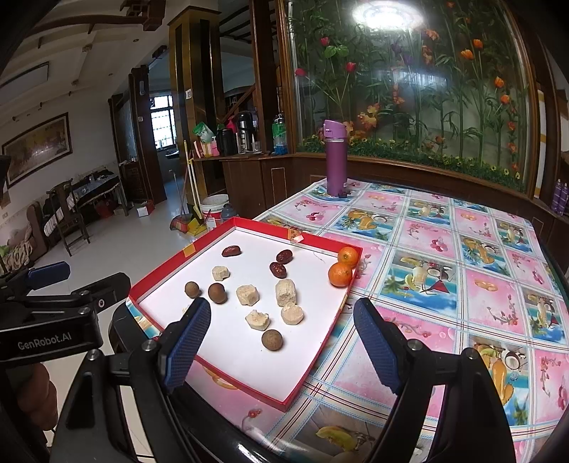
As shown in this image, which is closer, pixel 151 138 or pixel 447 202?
pixel 447 202

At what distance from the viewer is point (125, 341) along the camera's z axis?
0.213m

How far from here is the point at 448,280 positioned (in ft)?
0.882

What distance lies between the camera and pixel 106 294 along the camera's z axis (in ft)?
0.324

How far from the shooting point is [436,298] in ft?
0.808

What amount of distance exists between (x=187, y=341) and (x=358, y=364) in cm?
18.0

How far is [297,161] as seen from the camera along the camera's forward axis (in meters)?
1.503

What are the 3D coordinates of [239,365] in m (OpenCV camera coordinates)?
(-0.044, 0.127, 0.194)

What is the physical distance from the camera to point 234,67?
3.595 metres

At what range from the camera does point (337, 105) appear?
122.7 cm

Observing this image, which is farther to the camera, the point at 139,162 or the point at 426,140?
the point at 139,162

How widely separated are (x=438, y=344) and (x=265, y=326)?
206mm

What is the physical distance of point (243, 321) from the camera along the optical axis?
245mm

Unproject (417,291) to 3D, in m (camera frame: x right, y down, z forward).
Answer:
(0.194, 0.073, 0.265)

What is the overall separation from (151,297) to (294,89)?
156.1 cm

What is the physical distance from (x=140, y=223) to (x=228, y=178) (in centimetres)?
167.9

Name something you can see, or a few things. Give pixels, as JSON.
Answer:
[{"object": "red tray", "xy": [318, 346]}]

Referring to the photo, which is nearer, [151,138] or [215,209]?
[215,209]
